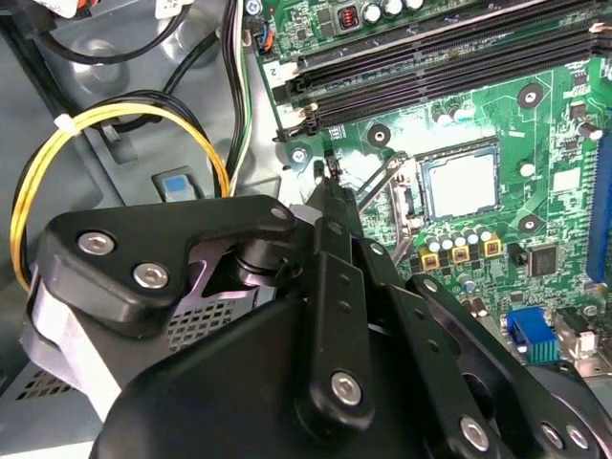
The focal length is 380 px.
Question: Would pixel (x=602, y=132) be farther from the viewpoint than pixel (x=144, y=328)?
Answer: Yes

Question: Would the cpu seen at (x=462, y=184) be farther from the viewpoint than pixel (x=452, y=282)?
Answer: No

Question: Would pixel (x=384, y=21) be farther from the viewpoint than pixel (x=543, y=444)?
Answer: Yes

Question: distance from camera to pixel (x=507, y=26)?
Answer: About 163 mm

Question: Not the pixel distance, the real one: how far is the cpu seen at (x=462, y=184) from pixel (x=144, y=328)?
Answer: About 179 mm

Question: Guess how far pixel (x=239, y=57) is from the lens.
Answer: About 174 mm

